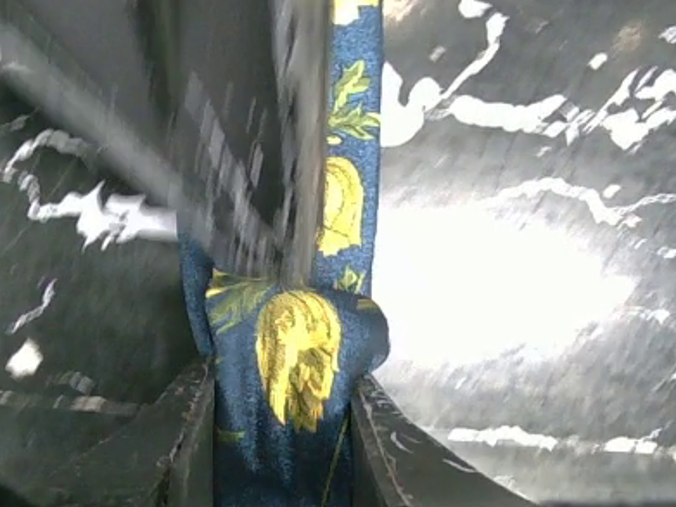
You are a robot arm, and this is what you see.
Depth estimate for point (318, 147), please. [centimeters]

11.1 centimeters.

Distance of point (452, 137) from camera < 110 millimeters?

No.

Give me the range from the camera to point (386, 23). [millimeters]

165 millimeters.

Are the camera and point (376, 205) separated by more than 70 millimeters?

Yes.

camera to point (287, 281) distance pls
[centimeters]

12.2 centimeters.

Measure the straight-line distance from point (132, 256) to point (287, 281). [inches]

1.9 inches.

